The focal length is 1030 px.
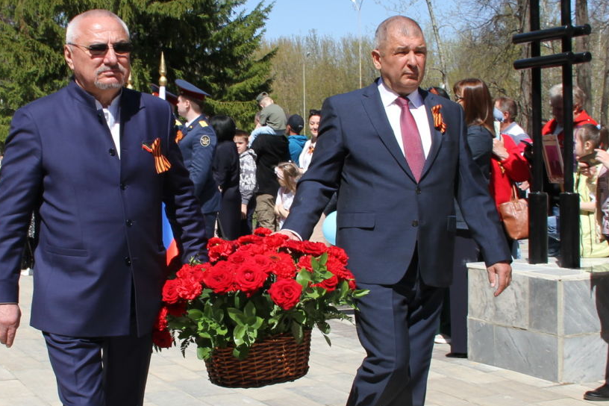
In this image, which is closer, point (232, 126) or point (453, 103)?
point (453, 103)

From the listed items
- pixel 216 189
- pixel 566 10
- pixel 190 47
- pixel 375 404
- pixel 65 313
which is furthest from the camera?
pixel 190 47

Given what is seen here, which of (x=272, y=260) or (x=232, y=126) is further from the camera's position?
(x=232, y=126)

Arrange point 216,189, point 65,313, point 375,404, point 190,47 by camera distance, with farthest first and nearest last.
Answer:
1. point 190,47
2. point 216,189
3. point 375,404
4. point 65,313

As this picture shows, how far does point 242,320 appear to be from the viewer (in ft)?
13.4

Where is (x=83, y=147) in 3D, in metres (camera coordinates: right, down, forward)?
(-0.87, -0.22, 4.06)

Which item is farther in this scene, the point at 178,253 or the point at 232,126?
the point at 232,126

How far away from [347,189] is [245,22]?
80.2ft

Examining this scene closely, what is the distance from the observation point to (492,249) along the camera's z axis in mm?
4894

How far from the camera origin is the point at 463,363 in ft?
26.6

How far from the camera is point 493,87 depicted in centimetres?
3389

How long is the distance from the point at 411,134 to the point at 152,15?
76.1ft

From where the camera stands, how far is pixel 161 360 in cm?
854

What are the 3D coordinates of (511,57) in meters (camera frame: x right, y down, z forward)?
(6.52, -4.60, 33.42)

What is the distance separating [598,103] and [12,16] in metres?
26.0

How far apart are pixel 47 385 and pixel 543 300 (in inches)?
144

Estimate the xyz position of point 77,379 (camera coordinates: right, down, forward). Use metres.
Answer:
(-0.88, 0.68, 3.94)

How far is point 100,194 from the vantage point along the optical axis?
404 centimetres

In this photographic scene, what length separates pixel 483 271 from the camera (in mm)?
7935

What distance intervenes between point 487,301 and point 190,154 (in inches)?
128

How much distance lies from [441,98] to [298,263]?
3.86 ft

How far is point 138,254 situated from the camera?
4.10 meters

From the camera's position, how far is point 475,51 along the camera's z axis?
3450 cm
